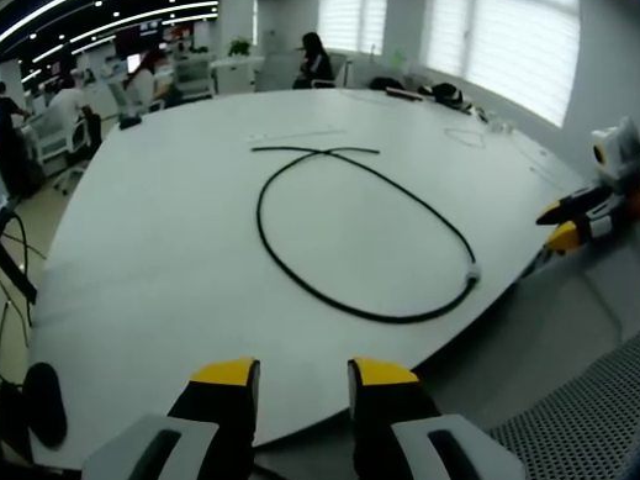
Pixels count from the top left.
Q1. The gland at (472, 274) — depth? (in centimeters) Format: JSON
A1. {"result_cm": 32.3}

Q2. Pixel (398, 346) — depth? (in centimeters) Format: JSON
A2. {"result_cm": 24.5}

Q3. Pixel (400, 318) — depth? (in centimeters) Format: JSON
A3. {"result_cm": 26.9}

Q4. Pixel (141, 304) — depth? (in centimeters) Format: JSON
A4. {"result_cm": 24.5}

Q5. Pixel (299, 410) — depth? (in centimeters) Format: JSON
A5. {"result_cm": 19.1}

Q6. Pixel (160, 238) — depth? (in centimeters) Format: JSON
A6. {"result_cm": 32.5}

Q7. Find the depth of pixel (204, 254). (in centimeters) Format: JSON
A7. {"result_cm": 31.3}

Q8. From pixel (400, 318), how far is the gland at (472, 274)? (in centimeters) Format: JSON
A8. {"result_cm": 14.5}

